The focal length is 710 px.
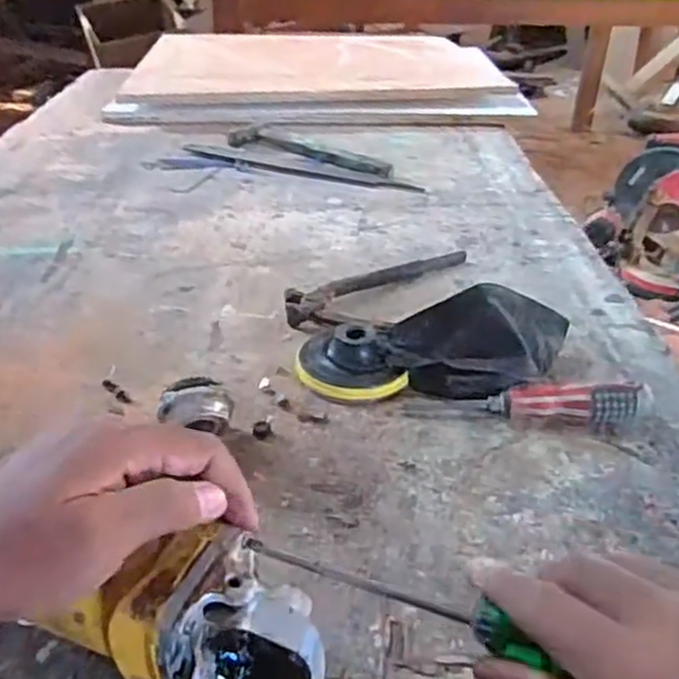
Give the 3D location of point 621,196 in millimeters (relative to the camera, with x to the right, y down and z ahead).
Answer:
(930, -474, 2359)

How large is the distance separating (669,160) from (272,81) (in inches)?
60.55

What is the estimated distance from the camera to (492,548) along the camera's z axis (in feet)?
1.373

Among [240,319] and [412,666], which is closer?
[412,666]

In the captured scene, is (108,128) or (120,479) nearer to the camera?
(120,479)

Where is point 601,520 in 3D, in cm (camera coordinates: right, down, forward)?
(16.0, 11.1, 43.7)

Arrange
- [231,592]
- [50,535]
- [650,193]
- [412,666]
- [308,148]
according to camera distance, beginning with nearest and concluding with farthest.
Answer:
[50,535]
[231,592]
[412,666]
[308,148]
[650,193]

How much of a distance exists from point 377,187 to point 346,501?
571 millimetres

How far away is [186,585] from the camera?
30.9cm

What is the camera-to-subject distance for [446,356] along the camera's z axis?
1.772 feet

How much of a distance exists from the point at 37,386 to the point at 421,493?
0.305 meters

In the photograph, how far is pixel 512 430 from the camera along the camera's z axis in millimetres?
510

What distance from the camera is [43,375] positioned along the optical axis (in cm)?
56.1

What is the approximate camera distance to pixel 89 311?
0.650m

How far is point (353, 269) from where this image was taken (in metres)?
0.734

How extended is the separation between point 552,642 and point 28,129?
1.165m

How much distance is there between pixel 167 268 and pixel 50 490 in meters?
0.469

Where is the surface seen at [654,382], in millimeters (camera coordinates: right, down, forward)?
(247, 34, 562)

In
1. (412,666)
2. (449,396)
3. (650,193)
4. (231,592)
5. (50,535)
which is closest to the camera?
(50,535)

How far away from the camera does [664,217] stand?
2.338m

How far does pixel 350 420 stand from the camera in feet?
1.693

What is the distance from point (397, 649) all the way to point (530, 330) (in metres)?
0.285

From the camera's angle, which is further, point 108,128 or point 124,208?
point 108,128
